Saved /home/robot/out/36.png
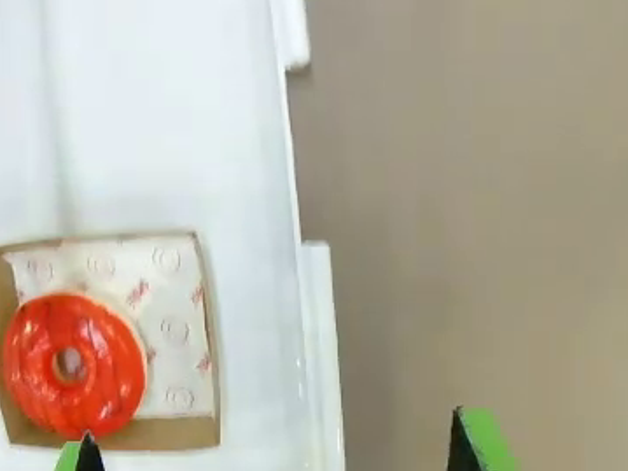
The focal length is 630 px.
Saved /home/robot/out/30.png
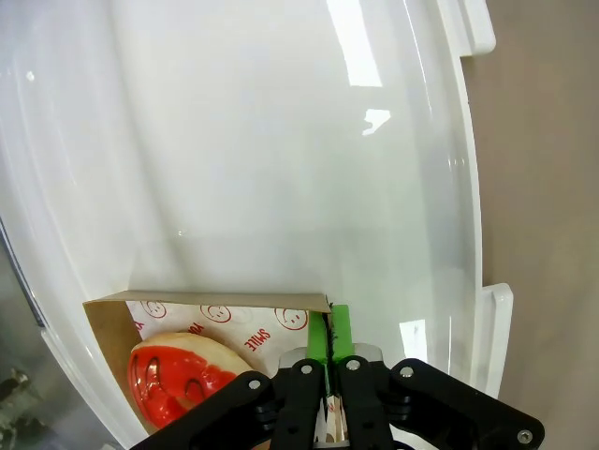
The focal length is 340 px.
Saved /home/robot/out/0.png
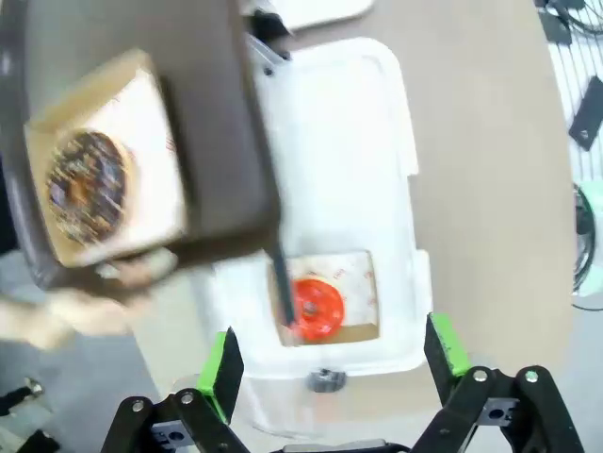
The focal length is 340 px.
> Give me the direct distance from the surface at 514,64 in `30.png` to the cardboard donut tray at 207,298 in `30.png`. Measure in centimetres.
Approximately 18.8 cm.
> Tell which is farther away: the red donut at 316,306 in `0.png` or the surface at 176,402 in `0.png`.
Farther: the red donut at 316,306 in `0.png`
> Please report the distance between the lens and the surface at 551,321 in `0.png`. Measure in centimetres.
About 42.7 cm.
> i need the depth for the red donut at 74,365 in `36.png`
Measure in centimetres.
Roughly 35.2 cm.
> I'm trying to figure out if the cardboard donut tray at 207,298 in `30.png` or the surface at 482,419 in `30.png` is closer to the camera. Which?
The surface at 482,419 in `30.png` is the nearer one.
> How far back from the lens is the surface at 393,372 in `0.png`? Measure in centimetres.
Somewhere near 48.9 cm.
